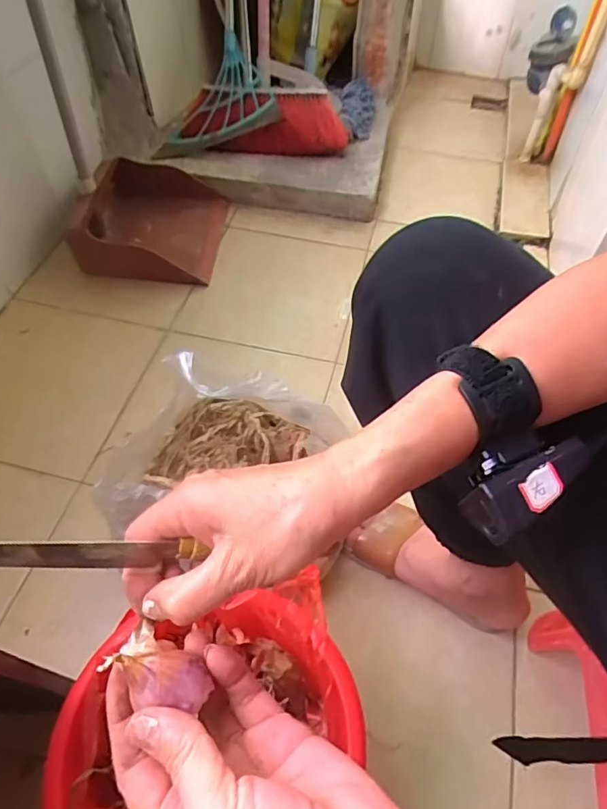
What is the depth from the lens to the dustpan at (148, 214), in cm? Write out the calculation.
Edges: (71, 210), (222, 235)
True size parallel to the image plane: about 30.0 cm
Size in the image = sqrt((222 - 71)^2 + (235 - 210)^2) = 153 px
Focal length: about 520 px
Depth = focal length * true size / size in the image = 520 * 30.0 / 153 = 102.0 cm
